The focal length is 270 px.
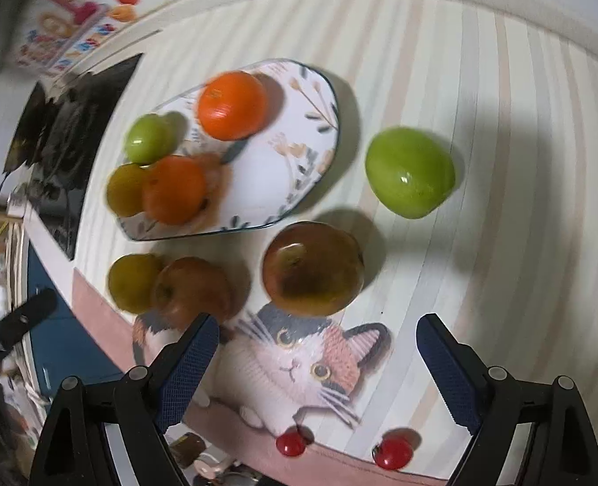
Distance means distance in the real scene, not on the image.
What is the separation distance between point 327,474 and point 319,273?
0.20 metres

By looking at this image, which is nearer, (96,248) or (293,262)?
(293,262)

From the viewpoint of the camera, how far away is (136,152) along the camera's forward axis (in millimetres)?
236

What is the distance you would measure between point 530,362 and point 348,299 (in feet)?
0.53

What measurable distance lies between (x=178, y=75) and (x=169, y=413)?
387 mm

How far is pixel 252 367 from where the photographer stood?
0.22 m

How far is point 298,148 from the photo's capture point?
211 mm

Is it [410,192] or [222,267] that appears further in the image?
[222,267]

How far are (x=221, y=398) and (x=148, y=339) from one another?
4.56 inches

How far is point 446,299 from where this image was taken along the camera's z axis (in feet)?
0.56

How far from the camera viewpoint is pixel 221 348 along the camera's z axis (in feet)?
0.77

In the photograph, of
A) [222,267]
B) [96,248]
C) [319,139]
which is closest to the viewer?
[319,139]

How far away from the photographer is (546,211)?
14.4 centimetres

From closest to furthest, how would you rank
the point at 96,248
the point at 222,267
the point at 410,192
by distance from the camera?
the point at 410,192, the point at 222,267, the point at 96,248

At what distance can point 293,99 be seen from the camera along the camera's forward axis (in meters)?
0.21

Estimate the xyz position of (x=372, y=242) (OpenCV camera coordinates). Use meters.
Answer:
(0.053, -0.001, 0.194)

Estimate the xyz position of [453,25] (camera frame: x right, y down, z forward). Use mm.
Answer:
(150, -219, 174)

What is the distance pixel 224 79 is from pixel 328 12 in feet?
0.53

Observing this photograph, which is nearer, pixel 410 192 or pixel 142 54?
pixel 410 192

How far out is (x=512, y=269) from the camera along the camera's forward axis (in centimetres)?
15.4

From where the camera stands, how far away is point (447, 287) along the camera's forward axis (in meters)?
0.17

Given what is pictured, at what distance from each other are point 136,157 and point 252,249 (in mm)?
162

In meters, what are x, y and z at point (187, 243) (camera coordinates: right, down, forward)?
(-0.112, 0.000, 0.257)
